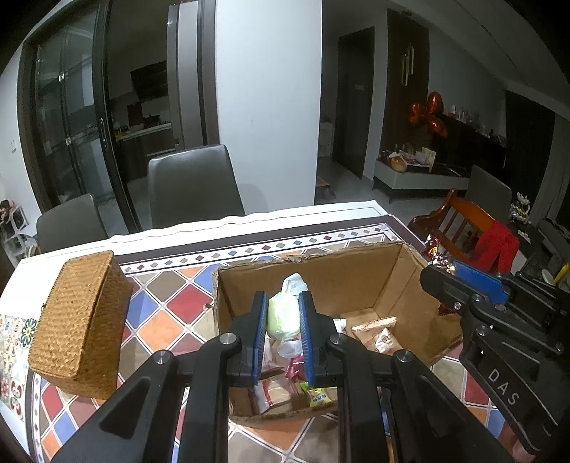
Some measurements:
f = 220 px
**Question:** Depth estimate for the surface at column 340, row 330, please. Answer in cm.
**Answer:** Roughly 29.3 centimeters from the viewpoint.

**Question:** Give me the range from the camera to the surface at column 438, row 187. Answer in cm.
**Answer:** Depth: 215.9 centimeters.

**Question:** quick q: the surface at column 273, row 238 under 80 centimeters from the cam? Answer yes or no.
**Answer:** Yes.

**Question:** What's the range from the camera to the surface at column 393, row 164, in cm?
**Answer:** I'd estimate 195.2 centimeters.

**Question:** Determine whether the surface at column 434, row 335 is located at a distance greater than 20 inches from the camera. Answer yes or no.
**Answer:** No.

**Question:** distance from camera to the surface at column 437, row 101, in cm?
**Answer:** 171.8 centimeters, roughly.

